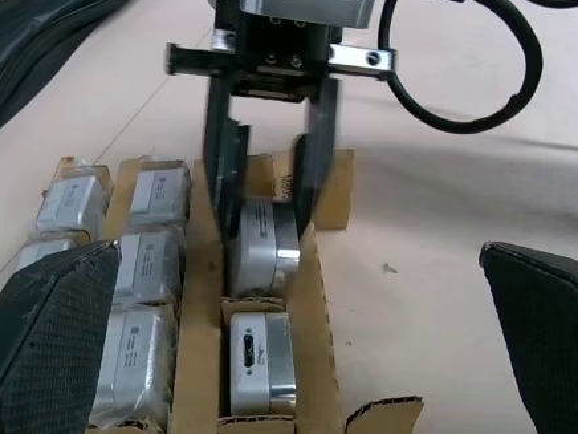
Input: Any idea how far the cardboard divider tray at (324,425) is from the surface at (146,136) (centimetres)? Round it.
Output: approx. 27 cm
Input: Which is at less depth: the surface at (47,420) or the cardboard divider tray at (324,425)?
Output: the surface at (47,420)
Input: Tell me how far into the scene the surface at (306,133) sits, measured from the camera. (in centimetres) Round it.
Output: approx. 22 cm
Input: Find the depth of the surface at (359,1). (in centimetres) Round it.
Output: approx. 15 cm
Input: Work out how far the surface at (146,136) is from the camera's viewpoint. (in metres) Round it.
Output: approx. 0.37 m
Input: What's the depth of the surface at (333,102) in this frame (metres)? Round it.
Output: approx. 0.22 m
